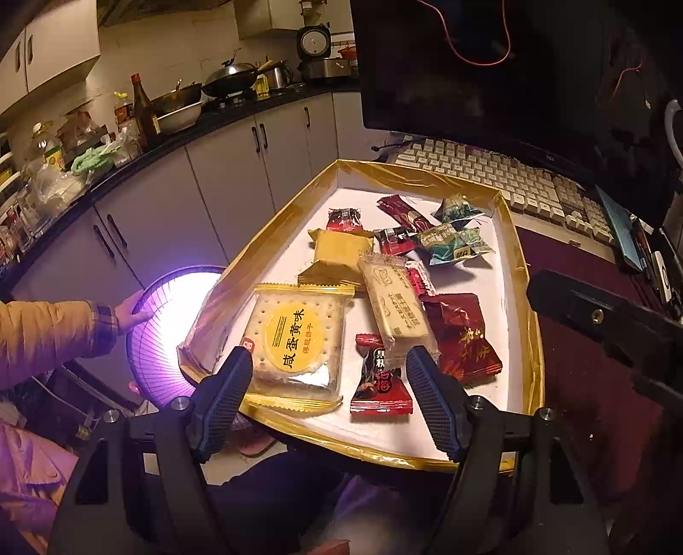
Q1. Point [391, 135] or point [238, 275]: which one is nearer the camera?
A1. point [238, 275]

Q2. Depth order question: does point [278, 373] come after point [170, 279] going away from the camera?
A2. nope

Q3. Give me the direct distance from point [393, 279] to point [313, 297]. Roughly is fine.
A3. roughly 6 cm

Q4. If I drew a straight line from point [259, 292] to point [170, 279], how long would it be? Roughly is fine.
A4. roughly 35 cm

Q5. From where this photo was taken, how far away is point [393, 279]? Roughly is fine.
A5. roughly 19 cm

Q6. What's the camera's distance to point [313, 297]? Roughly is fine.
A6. roughly 20 cm

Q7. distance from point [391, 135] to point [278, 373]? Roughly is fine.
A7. roughly 45 cm

